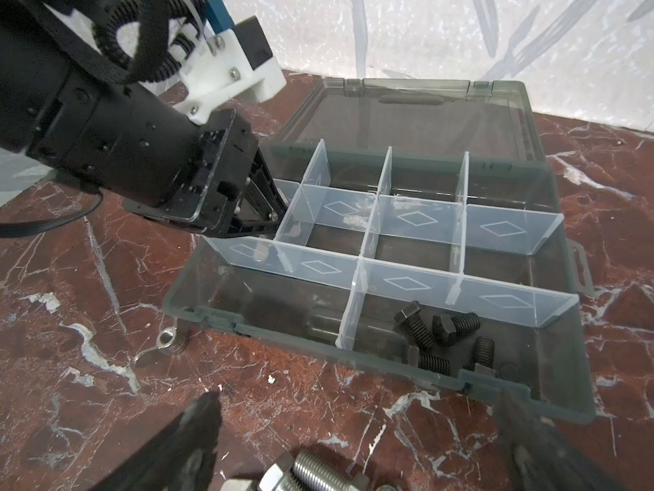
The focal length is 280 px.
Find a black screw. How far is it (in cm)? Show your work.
Pixel: (406, 318)
Edge pixels: (403, 308), (432, 340)
Size in pixels = sqrt((432 - 403)^2 + (340 - 308)^2) = 43 px
True size: about 3.2 cm
Depth = focal length * true size / size in pixels = 280 * 3.2 / 43 = 20.8 cm
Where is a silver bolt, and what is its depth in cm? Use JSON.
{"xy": [319, 476], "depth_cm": 17.6}
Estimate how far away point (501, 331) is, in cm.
22.3
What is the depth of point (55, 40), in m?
0.11
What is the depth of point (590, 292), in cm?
19.1
